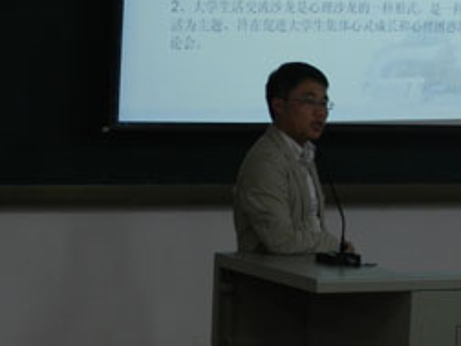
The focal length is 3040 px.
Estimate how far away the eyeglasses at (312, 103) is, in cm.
970.0
